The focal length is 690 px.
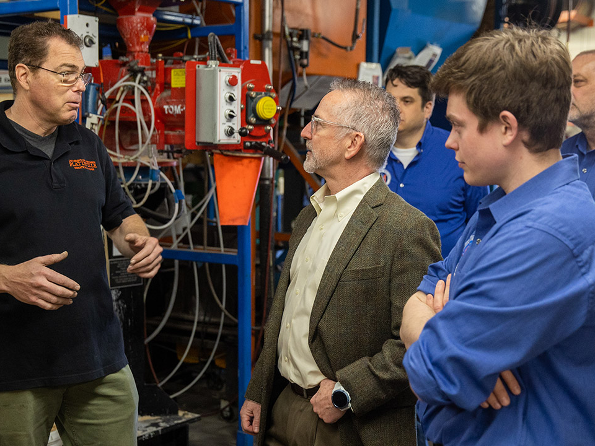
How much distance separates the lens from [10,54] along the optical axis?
216 cm

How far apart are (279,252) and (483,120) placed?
11.5 ft

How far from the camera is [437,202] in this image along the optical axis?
3.01 metres

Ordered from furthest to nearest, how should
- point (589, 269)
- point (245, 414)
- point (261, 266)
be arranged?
point (261, 266) → point (245, 414) → point (589, 269)

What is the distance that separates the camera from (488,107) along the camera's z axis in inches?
47.1

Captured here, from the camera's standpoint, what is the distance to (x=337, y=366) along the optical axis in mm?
1847

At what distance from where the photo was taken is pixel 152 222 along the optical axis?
12.4ft

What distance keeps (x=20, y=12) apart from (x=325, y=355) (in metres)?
1.88

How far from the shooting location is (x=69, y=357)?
2.08 m

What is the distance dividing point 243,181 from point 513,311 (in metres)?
2.24

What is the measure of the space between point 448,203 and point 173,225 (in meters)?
1.49

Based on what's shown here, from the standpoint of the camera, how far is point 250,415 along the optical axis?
6.85 ft

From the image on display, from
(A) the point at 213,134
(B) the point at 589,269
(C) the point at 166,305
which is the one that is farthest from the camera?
(C) the point at 166,305

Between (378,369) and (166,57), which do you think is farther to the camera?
(166,57)

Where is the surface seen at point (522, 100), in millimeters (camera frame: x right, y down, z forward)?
(380, -208, 1174)

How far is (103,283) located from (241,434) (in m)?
1.61

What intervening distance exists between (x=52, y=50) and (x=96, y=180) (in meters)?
0.42

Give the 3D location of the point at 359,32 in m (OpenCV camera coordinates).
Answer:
(0.37, -1.12, 4.10)

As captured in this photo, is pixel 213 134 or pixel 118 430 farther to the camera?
pixel 213 134

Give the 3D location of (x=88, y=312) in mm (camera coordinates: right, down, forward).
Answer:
(-643, 275, 2127)

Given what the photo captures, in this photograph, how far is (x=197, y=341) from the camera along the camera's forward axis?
13.9 ft

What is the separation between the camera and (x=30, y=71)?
2102mm

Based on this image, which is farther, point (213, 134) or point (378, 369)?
point (213, 134)
